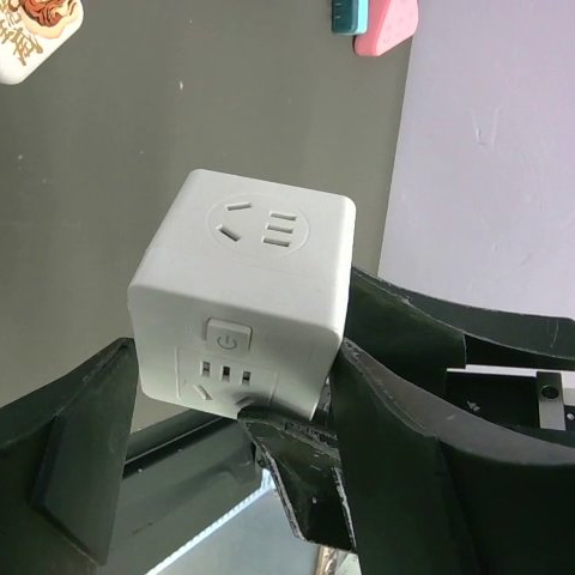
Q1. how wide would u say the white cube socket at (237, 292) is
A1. 56 mm

